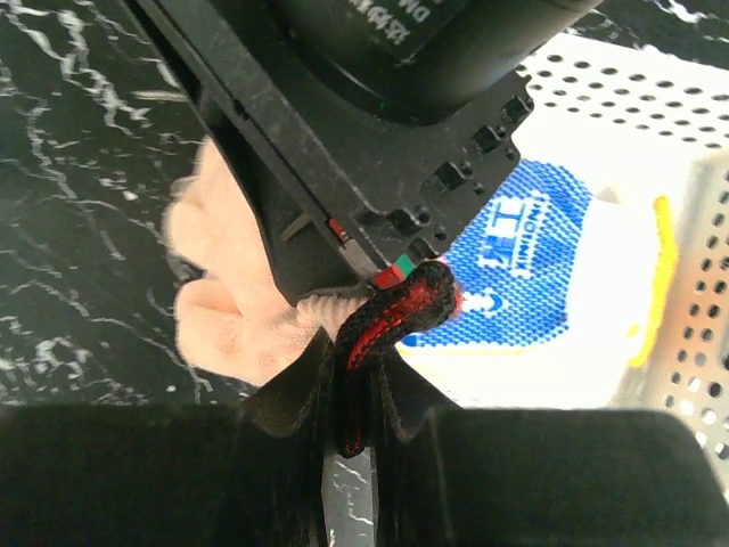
**closer to camera: the surface at column 320, row 103 or the surface at column 270, row 203?**
The surface at column 320, row 103.

**Please estimate how far the surface at column 410, row 223 lies from the surface at column 270, row 203.**
6.9cm.

**Of the surface at column 379, row 308 and the surface at column 410, row 223, which is a longer way from the camera?**
The surface at column 379, row 308.

**Say the depth of the surface at column 507, row 133.**
11.2cm.

**Along the viewing direction, how far away is the surface at column 122, row 494?**
3.0cm.

**Could you work out the distance between the surface at column 379, row 308 and the surface at column 320, row 103?**
5.1cm.

